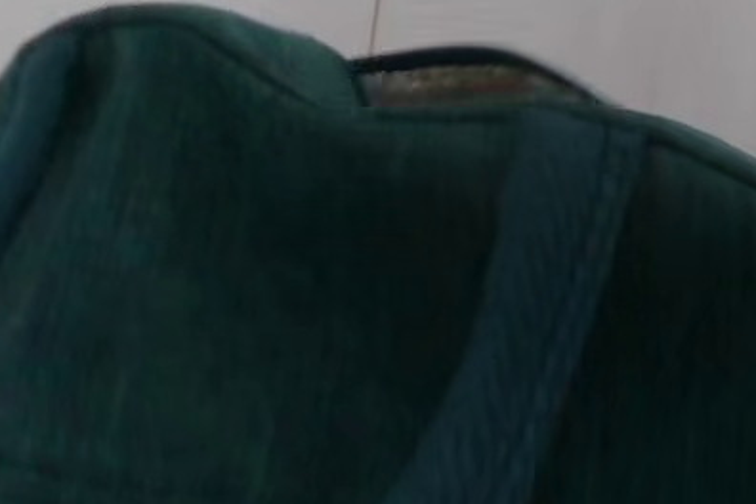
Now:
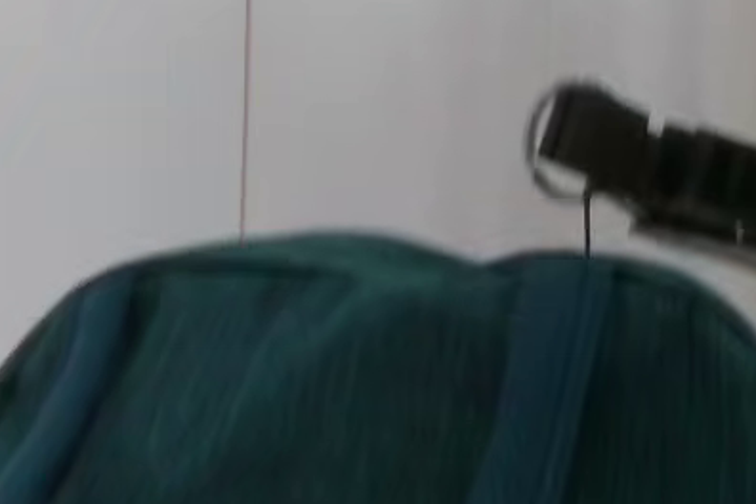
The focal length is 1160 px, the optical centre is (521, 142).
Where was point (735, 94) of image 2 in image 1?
out of view
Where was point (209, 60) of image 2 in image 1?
out of view
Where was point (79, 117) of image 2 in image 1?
out of view
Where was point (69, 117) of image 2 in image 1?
out of view
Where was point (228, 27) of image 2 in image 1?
out of view
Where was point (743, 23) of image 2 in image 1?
out of view
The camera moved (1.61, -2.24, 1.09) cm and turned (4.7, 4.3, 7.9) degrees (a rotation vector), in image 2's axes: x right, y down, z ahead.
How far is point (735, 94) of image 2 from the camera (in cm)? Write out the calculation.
In image 1: out of view, so can't triangulate
Depth ≈ 135.6 cm
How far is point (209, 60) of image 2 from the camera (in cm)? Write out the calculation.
In image 1: out of view, so can't triangulate
Depth ≈ 62.6 cm
